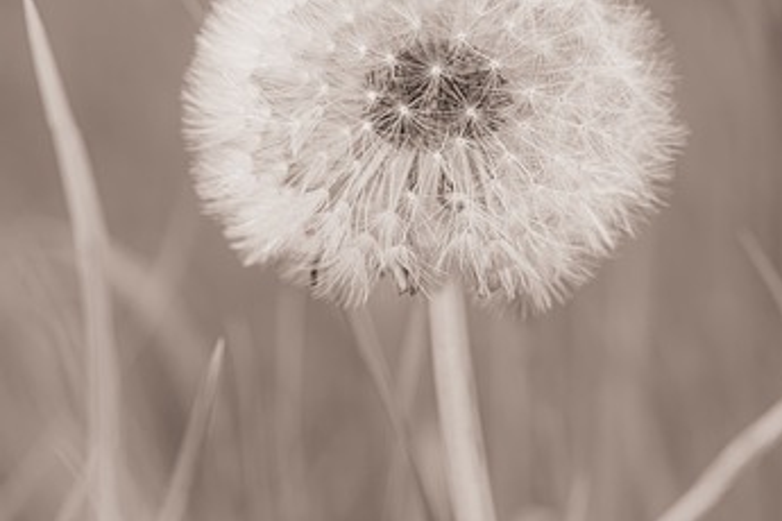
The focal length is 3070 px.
Is the width of the seed head center above 3.1 centimetres?

nope

